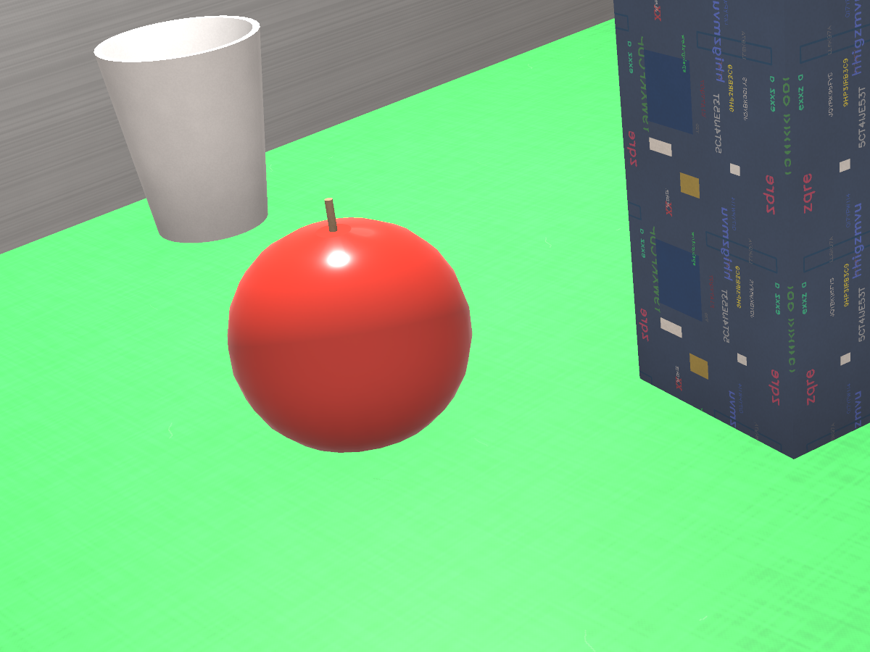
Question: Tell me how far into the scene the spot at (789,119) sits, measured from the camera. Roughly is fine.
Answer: 39 cm

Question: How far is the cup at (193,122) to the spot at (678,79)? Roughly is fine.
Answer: 26 cm

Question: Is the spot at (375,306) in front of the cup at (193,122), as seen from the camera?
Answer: yes

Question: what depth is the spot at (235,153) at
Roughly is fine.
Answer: 64 cm

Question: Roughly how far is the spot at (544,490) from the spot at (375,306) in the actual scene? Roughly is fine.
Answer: 7 cm

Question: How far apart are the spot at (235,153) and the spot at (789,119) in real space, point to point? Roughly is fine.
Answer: 31 cm

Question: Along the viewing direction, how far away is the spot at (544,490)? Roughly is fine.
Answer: 44 cm

